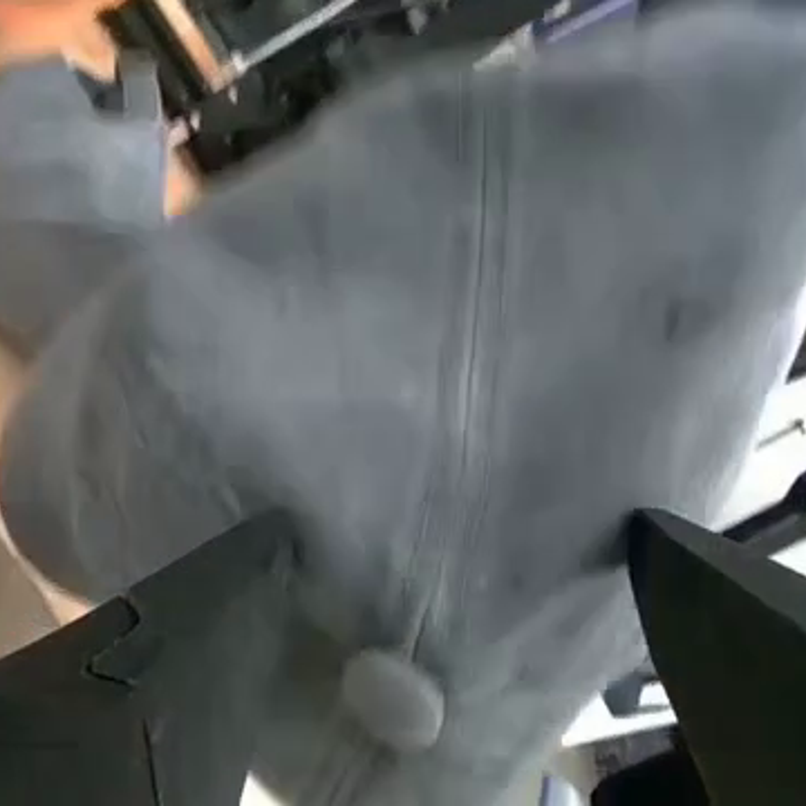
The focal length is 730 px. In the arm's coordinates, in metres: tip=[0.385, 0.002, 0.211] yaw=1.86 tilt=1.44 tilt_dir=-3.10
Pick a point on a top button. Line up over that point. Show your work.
Top button: at (388, 695)
Spot straight below the gripper: (438, 536)
Gap right in the picture ≈ 0.011 m, ignoring height (the point only appears left of the landing spot because of the viewpoint)
Gap up in the picture ≈ -0.016 m
Picture right, in the arm's axes = (cos(yaw), sin(yaw)) = (cos(1.86), sin(1.86)) = (-0.285, 0.958)
Picture up, in the arm's axes = (-sin(yaw), cos(yaw)) = (-0.958, -0.285)
Move = gap right × picture right + gap up × picture up = 0.011 × (-0.285, 0.958) + (-0.016) × (-0.958, -0.285) = (0.012, 0.015) m
Target = tip + move = (0.385, 0.002) + (0.012, 0.015) = (0.397, 0.017) m
Distance to move = √(0.012² + 0.015²) = 0.019 m
Lined up before the move (within 0.02 m)? 0.019 < 0.02, so yes
